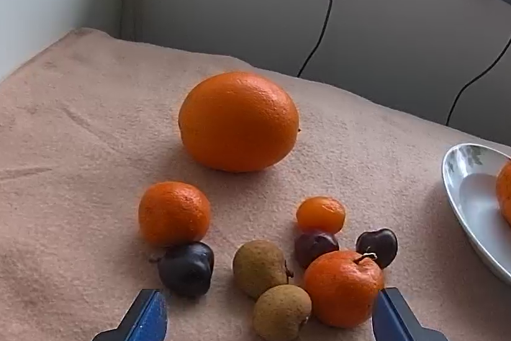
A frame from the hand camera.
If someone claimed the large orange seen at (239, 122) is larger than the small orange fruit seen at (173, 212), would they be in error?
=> no
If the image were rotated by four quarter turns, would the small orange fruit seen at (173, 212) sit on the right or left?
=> left
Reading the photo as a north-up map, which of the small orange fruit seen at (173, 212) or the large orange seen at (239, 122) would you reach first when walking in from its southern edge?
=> the small orange fruit
